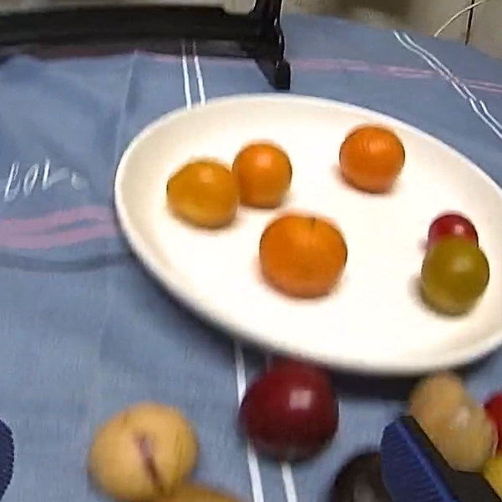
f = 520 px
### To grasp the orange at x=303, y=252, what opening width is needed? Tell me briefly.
About 4.3 centimetres, judging by the image.

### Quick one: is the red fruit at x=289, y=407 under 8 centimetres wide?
Yes.

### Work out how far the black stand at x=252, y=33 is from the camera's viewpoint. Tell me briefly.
Close to 50.7 centimetres.

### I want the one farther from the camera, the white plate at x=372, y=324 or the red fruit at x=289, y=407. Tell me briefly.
The white plate is farther.

